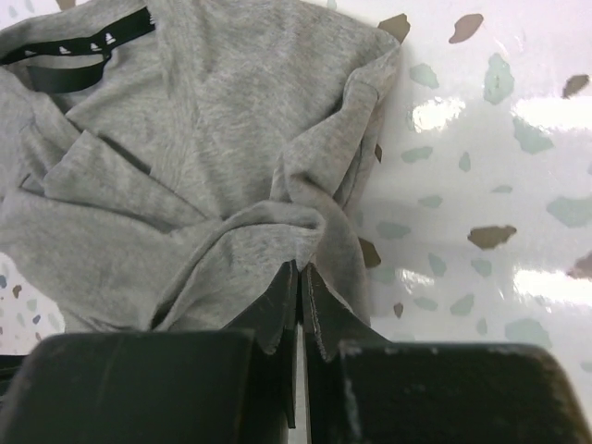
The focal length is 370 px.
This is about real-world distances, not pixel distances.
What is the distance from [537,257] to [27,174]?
1.041 feet

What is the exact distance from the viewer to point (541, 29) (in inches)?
5.56

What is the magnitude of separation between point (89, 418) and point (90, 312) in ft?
0.90

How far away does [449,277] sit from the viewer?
0.18 meters

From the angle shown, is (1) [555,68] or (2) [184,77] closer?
(1) [555,68]

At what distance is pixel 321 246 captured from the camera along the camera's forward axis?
0.16 m

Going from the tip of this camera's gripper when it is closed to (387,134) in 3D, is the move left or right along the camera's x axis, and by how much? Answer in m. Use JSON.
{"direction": "right", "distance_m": 0.042}

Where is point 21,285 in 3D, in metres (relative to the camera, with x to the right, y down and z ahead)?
(-0.266, 0.054, 0.339)

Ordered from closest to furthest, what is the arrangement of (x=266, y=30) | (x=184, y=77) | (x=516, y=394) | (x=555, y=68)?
1. (x=516, y=394)
2. (x=555, y=68)
3. (x=266, y=30)
4. (x=184, y=77)

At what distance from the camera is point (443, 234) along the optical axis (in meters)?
0.17

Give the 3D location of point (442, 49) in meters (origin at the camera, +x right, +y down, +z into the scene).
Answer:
(0.060, -0.077, 0.157)

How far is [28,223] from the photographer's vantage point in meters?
0.25

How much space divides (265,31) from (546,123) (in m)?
0.13

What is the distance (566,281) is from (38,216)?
1.017ft

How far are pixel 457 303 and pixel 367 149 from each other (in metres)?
0.09

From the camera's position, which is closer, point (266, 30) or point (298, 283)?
point (298, 283)

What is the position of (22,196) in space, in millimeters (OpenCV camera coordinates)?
(-195, -22, 250)

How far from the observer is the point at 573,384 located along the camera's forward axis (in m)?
0.17

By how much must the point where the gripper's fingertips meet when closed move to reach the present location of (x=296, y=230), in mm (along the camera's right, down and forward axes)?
(-1, -17, 3)

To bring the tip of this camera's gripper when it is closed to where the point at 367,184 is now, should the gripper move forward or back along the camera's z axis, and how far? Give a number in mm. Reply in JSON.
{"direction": "forward", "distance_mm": 34}

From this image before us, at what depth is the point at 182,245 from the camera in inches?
8.34

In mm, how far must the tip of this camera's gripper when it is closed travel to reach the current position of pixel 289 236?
16

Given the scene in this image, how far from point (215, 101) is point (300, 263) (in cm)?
9.9

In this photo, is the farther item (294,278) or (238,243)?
(238,243)

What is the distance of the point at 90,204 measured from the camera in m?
0.24

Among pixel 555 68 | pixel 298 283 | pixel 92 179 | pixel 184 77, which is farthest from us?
pixel 92 179

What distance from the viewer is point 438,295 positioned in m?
0.18
